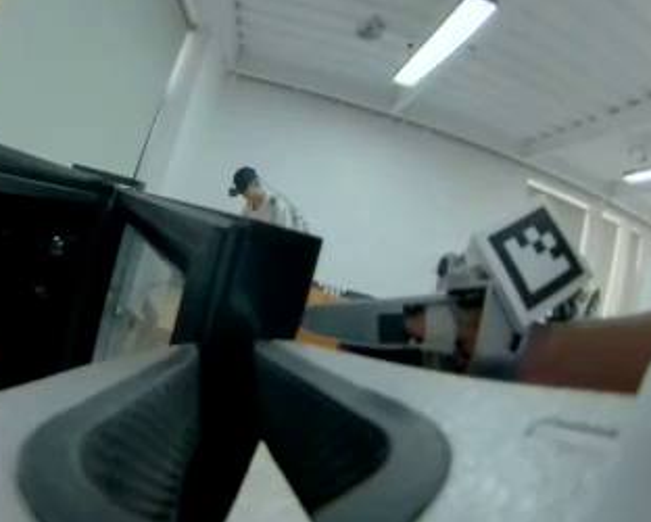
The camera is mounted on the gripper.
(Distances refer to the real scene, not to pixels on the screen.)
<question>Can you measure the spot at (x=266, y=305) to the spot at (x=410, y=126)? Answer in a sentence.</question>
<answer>distance from the spot at (x=266, y=305) to the spot at (x=410, y=126) is roughly 4.57 m</answer>
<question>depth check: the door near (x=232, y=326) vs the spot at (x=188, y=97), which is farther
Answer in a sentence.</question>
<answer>For the door near (x=232, y=326) versus the spot at (x=188, y=97), the deeper object is the spot at (x=188, y=97).</answer>
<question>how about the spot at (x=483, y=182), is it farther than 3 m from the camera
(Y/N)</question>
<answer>Y</answer>
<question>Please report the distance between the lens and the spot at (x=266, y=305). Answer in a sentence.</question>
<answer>The camera depth at the spot at (x=266, y=305) is 0.11 m.</answer>
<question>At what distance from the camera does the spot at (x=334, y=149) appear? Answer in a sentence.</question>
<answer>The camera depth at the spot at (x=334, y=149) is 3.90 m.</answer>
